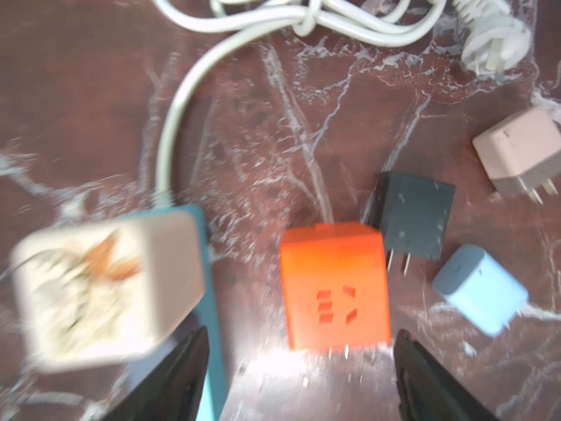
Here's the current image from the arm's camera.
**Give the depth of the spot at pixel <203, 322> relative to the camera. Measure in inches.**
6.9

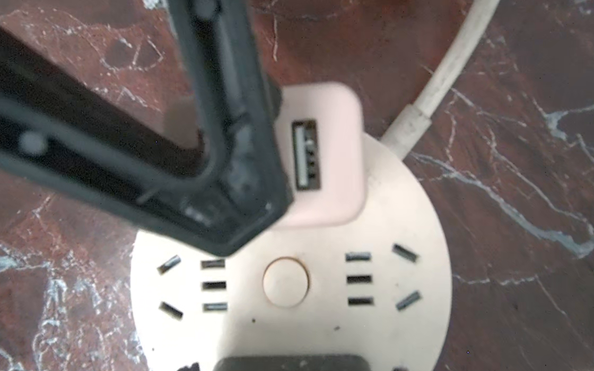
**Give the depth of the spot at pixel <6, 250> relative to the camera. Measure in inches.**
5.9

